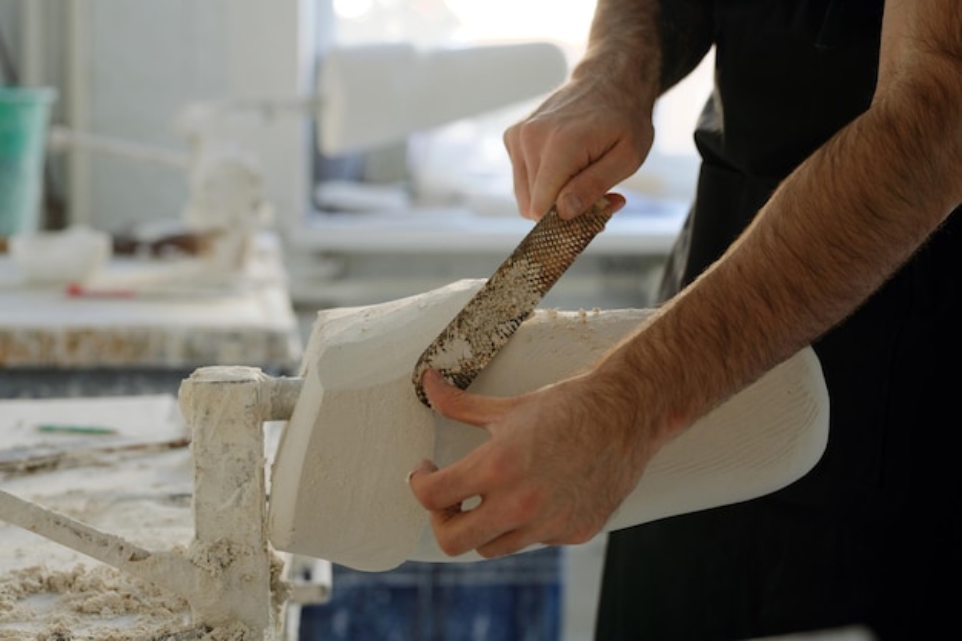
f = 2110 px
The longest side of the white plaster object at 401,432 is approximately 0.39m.
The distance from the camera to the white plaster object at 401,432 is 1.49m.
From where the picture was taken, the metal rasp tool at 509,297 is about 1.51m away.
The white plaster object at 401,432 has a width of 0.20m.
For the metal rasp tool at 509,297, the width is 0.04m.
